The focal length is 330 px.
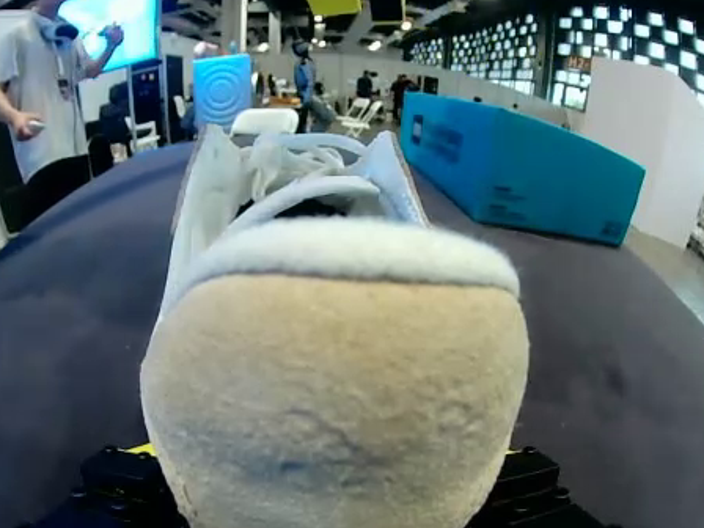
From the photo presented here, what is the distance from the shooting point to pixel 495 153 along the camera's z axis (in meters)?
0.326

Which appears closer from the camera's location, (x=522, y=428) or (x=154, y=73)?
(x=522, y=428)

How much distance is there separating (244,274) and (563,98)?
7397mm

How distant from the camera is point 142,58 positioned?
4.444 ft

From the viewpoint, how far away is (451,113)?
0.414 metres

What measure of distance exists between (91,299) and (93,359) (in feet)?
0.235

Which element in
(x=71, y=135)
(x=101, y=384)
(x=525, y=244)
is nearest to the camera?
(x=101, y=384)

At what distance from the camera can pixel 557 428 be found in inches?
5.38

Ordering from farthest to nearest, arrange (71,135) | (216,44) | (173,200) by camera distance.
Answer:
(216,44)
(71,135)
(173,200)

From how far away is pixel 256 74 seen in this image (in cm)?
293.5

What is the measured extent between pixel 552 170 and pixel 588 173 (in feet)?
0.221

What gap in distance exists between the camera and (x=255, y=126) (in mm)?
1659

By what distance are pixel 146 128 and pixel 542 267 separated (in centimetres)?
414.6

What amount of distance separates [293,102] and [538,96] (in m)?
5.003

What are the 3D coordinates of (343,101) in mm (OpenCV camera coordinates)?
(-105, -3156, 5851)

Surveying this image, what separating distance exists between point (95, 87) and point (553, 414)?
4.708 metres

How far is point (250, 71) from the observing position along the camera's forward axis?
2.626m

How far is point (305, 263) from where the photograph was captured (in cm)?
4.7

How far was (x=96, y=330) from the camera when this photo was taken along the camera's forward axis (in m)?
0.166

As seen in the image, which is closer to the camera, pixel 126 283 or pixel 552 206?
pixel 126 283

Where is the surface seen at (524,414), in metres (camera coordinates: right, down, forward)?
(0.094, 0.075, 0.146)

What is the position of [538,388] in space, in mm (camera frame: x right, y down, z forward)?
(111, 68, 161)

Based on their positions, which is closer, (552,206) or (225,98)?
(552,206)
